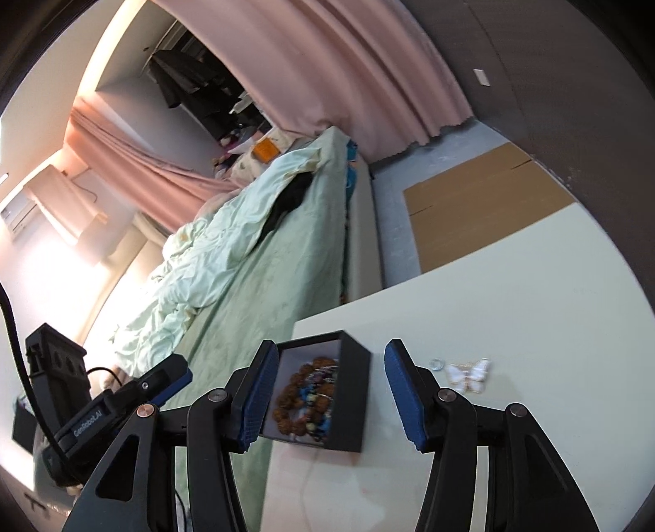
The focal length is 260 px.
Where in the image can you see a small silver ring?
(435, 363)

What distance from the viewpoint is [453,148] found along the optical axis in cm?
120.3

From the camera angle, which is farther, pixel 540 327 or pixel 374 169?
pixel 374 169

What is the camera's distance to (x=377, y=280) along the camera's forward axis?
2.582 ft

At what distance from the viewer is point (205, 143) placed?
2.086m

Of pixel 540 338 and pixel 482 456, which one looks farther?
pixel 540 338

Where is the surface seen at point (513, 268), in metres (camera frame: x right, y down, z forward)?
(0.187, 0.000, 0.209)

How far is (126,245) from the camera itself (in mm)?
1783

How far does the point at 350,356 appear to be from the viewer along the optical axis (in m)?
0.231

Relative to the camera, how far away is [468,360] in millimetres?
190

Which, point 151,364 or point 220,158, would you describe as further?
point 220,158

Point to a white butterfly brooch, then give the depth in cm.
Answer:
[469, 374], 18.1 cm

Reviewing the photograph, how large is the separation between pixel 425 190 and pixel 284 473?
121.8 cm

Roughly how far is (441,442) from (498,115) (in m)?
1.381

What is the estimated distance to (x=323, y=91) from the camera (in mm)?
1200

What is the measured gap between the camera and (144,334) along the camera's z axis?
908 millimetres

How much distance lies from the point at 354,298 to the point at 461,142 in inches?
47.30

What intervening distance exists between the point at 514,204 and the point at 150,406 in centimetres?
103.7

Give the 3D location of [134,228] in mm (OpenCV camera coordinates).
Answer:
(-1824, -382, 1893)
